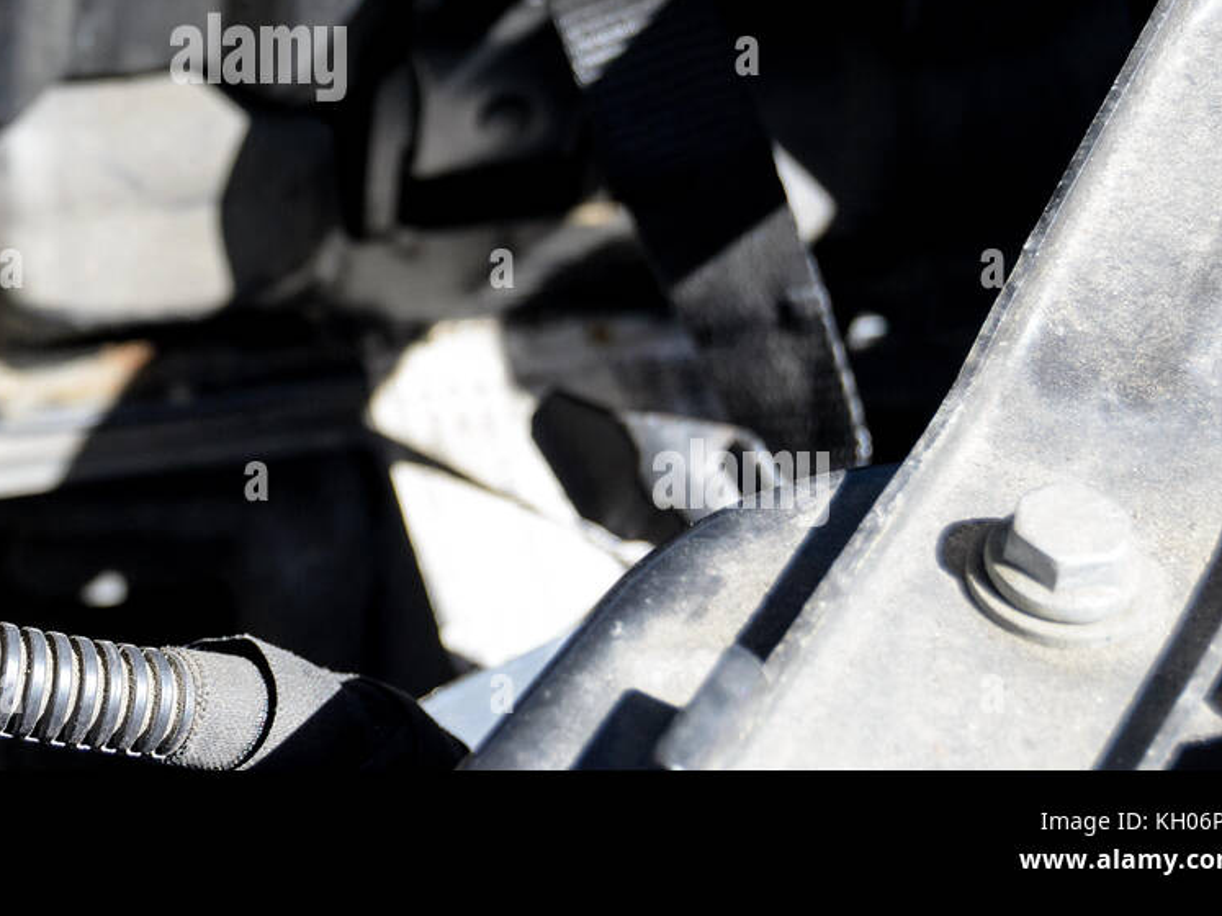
What gripper opening do I need for the bolt seen at (1064,555), in cm?
1.5 centimetres
Estimate the distance from the camera to the bolt seen at (1064,555). Use cm.
31.6 centimetres
